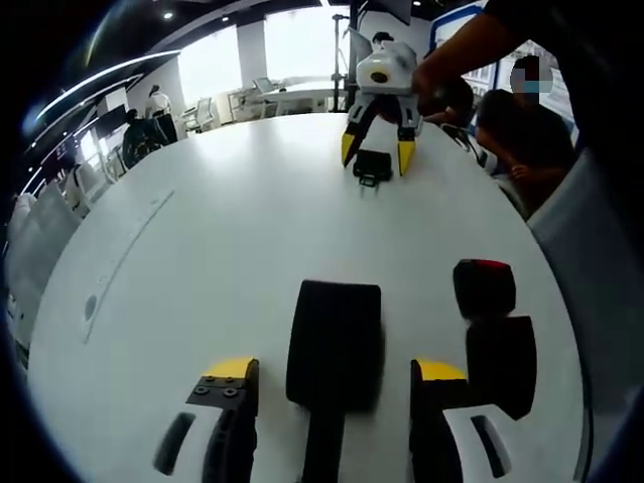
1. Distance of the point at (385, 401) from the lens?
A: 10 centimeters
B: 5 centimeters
A
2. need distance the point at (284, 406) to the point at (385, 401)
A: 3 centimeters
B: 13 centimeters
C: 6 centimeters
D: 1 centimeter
C
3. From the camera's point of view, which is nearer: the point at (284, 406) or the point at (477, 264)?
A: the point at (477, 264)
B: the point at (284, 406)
B
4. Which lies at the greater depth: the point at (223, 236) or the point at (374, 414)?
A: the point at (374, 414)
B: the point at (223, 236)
B
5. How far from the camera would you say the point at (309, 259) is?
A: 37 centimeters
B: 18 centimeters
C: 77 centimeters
B
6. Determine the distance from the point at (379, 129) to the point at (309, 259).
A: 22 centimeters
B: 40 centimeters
B
